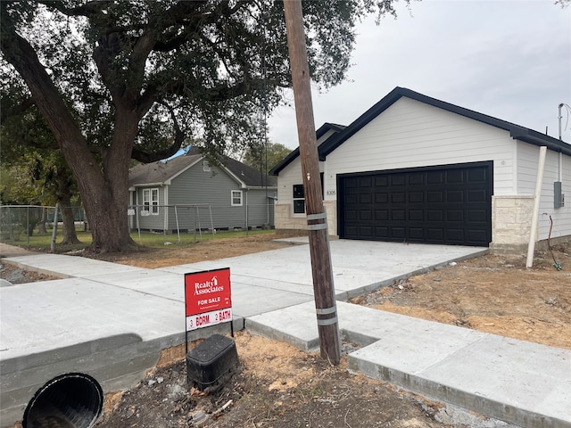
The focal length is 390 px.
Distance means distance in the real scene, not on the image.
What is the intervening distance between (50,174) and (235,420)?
17.7 meters

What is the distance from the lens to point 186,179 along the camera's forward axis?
24.3 m

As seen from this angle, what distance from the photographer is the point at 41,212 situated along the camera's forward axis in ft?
73.6

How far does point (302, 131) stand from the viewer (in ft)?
11.7

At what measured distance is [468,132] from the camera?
36.4 feet

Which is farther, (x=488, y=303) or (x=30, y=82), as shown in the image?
(x=30, y=82)

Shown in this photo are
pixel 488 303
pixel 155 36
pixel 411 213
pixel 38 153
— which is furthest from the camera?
pixel 38 153

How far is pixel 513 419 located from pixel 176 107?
13594 millimetres

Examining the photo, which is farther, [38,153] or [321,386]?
[38,153]

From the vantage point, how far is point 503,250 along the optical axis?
10.4 m

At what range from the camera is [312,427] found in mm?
2650

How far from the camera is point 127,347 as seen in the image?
383 cm

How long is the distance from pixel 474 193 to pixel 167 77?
9219 millimetres

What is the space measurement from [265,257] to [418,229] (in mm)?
5140

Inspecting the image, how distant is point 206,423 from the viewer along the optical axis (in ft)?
9.68

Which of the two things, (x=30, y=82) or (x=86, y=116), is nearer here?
(x=30, y=82)

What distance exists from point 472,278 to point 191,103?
9925mm

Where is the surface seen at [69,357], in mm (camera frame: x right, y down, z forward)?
(-2023, 1339, 3648)

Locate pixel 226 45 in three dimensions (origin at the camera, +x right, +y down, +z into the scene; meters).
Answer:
(-1.83, -5.20, 12.07)

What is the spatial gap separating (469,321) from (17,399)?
4.68m

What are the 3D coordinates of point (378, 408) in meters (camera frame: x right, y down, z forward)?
(0.67, 1.39, 2.79)

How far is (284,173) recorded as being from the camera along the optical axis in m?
18.3

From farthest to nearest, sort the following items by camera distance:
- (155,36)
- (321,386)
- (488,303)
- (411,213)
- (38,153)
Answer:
(38,153) > (411,213) > (155,36) > (488,303) > (321,386)
